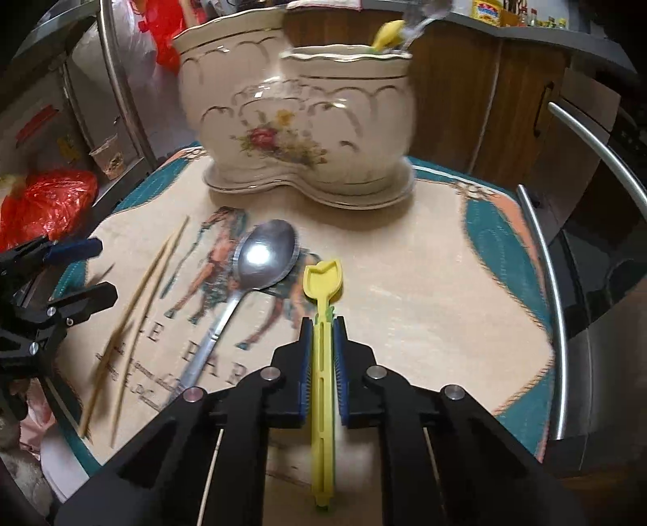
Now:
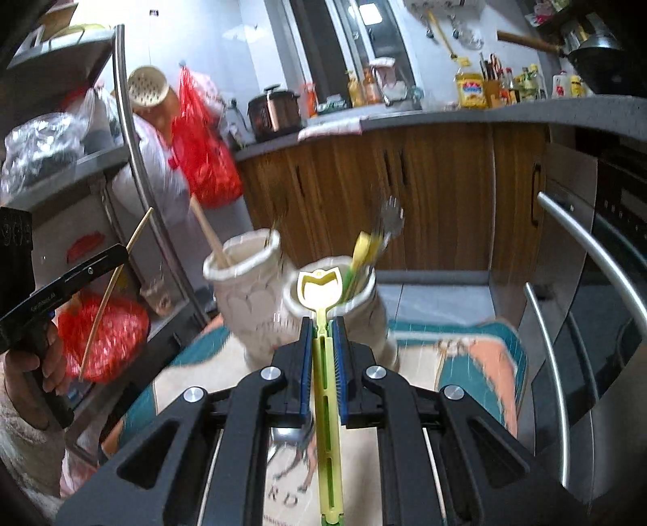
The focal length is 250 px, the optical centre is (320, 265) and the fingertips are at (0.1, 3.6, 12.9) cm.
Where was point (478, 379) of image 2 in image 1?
[508, 230]
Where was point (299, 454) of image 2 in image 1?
[278, 305]
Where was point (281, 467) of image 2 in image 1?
[250, 328]
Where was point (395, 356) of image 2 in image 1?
[409, 180]
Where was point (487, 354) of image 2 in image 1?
[511, 210]
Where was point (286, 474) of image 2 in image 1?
[258, 338]
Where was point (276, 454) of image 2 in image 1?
[240, 306]
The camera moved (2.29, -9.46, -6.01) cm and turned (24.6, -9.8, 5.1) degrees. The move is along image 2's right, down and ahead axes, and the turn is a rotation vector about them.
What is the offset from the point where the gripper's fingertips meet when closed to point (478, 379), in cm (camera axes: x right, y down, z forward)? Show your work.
In image 1: (508, 230)
Lens distortion: significant, but it mostly cancels in the depth
Without the rotation = (508, 230) rotated by (-24.6, 9.8, -5.1) degrees = (591, 321)
Parallax in x = 591 - 478 = 113 px
Pixels from centre = 591 - 320 = 271 px
Depth = (focal length * move right - pixels from centre * move ahead) / parallax = (250 * 2.29 - 271 * (-6.01)) / 113 = (572.5 - (-1628.71)) / 113 = 2201.21 / 113 = 19.5 cm
Right of the camera ~ 16.0 cm
Down from the camera ~ 11.4 cm
From the fingertips = (right, down, depth) - fingertips = (16.0, 11.4, 19.5) - (0.1, 3.6, 12.9) = (15.9, 7.8, 6.6) cm
Between the fingers? no
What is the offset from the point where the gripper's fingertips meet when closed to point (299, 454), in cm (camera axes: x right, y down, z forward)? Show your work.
In image 1: (278, 305)
Lens distortion: too large to triangulate
Depth by eye ~ 18.3 cm
Right of the camera ~ -2.0 cm
Down from the camera ~ 17.6 cm
From the fingertips = (right, down, depth) - fingertips = (-2.0, 17.6, 18.3) - (0.1, 3.6, 12.9) = (-2.1, 14.0, 5.4) cm
Between the fingers? no
